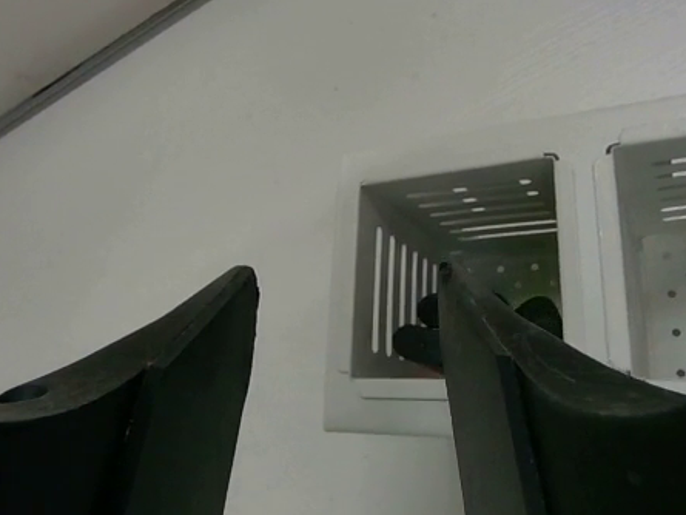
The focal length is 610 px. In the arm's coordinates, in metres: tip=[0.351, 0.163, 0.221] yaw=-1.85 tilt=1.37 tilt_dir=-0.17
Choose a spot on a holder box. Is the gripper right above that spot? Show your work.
Holder box: at (404, 389)
Where the gripper would land: (542, 391)
Error right in the picture ≈ -0.016 m
Error up in the picture ≈ -0.015 m
Picture right, in the arm's axes = (cos(yaw), sin(yaw)) = (cos(-1.85), sin(-1.85)) = (-0.276, -0.961)
Picture up, in the arm's axes = (-sin(yaw), cos(yaw)) = (0.961, -0.276)
Move = error right × picture right + error up × picture up = -0.016 × (-0.276, -0.961) + (-0.015) × (0.961, -0.276) = (-0.010, 0.020) m
Target = tip + move = (0.351, 0.163) + (-0.010, 0.020) = (0.341, 0.183) m
Distance to move = √((-0.010)² + 0.020²) = 0.022 m
Lined up (within 0.02 m)? 0.022 ≥ 0.02, so no
